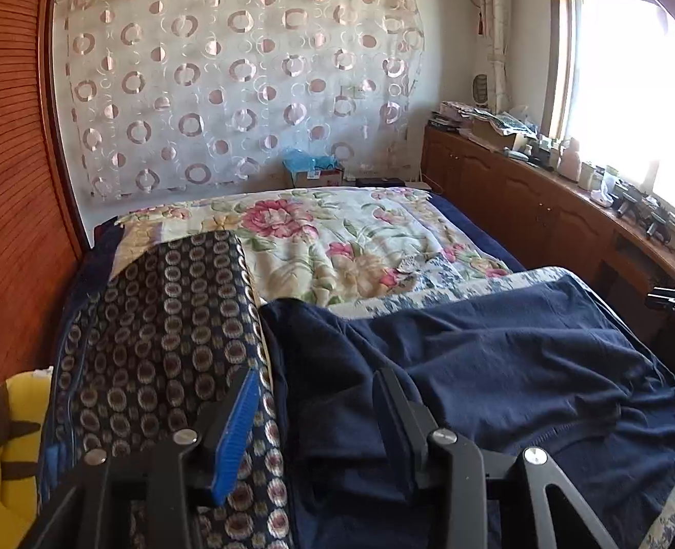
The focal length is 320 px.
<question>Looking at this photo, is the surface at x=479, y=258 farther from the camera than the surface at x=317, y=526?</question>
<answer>yep</answer>
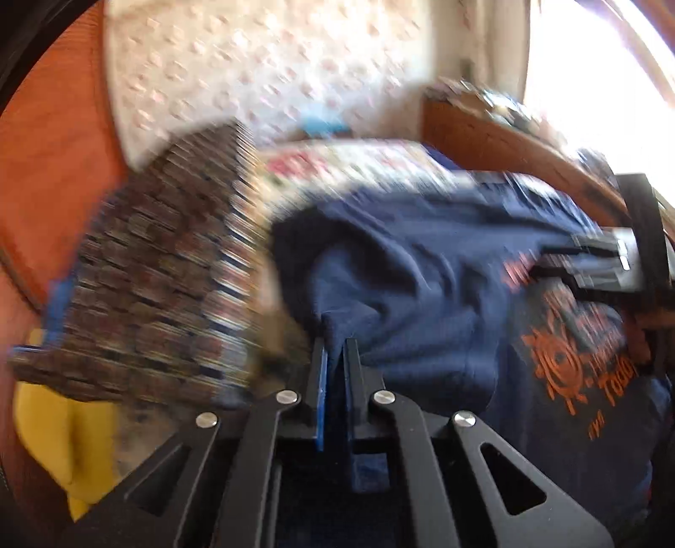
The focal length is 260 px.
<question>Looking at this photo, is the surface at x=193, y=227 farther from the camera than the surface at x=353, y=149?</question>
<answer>nope</answer>
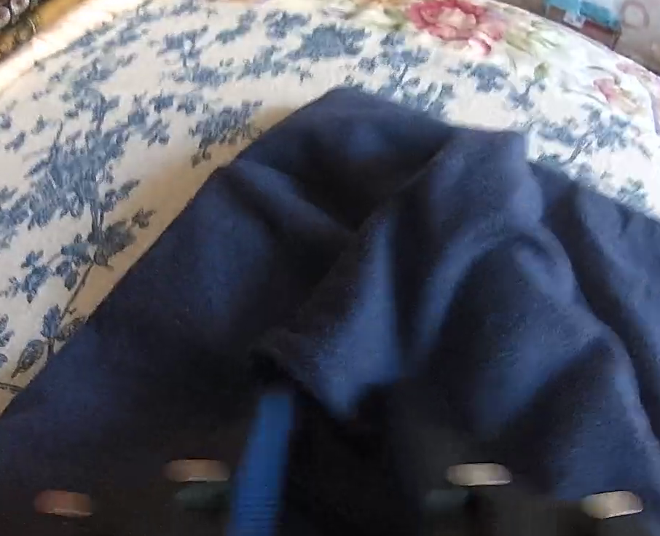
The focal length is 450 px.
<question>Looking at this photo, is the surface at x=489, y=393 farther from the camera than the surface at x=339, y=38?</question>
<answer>nope</answer>
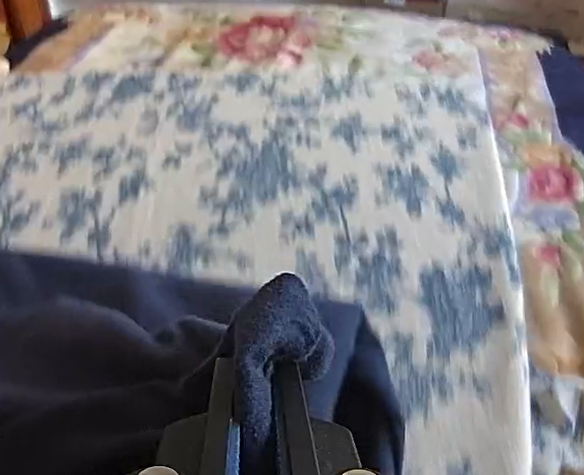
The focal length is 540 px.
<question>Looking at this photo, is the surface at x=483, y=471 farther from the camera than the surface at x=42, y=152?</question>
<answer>nope</answer>
